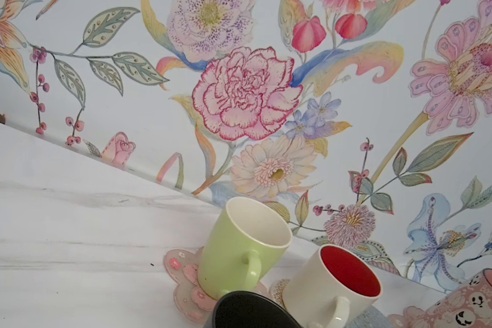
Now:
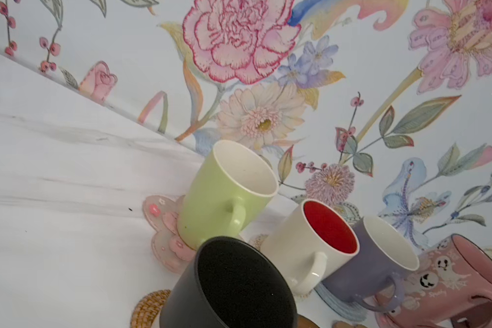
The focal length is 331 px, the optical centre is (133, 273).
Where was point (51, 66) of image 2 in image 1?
[76, 140]
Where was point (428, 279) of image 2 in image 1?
[464, 317]
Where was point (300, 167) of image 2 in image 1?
[317, 210]
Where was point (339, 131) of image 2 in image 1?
[353, 174]
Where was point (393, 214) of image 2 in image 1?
[421, 249]
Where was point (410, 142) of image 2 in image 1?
[427, 179]
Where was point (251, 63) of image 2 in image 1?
[259, 121]
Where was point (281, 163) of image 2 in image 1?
[298, 207]
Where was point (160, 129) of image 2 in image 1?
[177, 186]
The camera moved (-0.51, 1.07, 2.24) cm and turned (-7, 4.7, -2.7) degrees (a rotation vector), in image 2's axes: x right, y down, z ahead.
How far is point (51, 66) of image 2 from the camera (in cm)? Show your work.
Match in image 1: (76, 140)
Lens distortion: small, but non-square pixels can throw off triangulation
Depth ~ 53.2 cm
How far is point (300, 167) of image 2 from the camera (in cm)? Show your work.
Match in image 1: (317, 210)
Lens distortion: small, but non-square pixels can throw off triangulation
Depth ~ 60.3 cm
